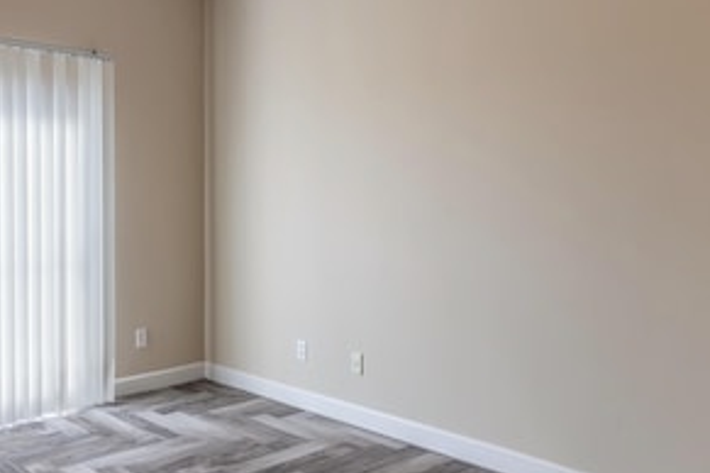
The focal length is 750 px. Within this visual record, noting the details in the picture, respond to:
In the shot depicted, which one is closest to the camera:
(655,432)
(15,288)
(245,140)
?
(655,432)

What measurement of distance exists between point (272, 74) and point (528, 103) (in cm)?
174

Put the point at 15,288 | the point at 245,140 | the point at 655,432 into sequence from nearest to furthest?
the point at 655,432
the point at 15,288
the point at 245,140

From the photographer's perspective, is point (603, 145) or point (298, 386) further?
point (298, 386)

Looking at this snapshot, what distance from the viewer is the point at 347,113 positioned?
4.27 m

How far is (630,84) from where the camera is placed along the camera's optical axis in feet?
10.7

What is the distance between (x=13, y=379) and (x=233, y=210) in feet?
5.81

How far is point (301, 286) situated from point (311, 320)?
8.4 inches

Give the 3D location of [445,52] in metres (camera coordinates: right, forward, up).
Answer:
(0.42, 3.83, 0.92)

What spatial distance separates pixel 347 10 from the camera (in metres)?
4.23

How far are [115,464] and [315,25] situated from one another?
8.78 ft

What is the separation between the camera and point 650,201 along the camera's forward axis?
3.25 meters

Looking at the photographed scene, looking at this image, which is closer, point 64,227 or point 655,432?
point 655,432

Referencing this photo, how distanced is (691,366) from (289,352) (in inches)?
88.4

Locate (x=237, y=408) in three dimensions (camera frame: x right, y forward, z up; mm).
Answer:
(-738, 4559, -1047)

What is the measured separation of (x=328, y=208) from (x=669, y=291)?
183 cm

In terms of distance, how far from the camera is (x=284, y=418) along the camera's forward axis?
442cm

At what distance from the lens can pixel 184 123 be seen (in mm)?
4912

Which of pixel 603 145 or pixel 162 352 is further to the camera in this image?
pixel 162 352

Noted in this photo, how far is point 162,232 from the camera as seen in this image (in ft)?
15.8

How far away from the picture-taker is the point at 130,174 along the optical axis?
15.1 feet

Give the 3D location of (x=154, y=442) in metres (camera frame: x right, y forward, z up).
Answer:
(-1.08, 3.89, -1.09)

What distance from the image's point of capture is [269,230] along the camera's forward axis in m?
4.74
